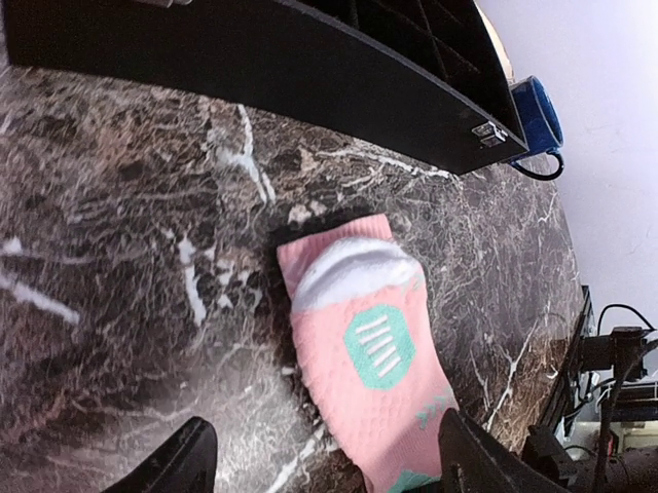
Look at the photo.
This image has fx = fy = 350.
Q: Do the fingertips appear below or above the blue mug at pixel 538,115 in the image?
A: below
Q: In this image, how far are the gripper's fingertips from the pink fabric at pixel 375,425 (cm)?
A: 10.5
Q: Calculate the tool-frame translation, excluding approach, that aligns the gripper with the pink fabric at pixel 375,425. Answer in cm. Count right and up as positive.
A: (2.9, -7.9)
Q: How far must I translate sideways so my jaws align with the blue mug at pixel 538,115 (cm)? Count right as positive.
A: 22.7
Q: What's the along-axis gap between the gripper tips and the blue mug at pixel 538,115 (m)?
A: 0.273
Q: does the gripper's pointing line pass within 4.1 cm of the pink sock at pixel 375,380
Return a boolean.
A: false
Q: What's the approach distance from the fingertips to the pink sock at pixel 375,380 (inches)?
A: 3.0
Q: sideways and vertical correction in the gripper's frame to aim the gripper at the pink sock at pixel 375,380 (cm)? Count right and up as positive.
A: (2.8, -5.6)
